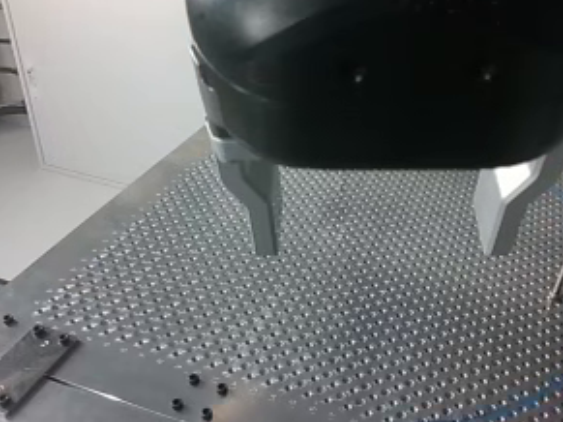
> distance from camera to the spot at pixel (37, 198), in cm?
208.9
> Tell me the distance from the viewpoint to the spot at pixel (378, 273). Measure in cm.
71.3
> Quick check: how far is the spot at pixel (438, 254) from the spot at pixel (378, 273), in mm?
94
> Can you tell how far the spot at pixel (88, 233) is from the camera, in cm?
76.6
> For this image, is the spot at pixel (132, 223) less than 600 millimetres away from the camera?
No.
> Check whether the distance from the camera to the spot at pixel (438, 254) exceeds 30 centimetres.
Yes.
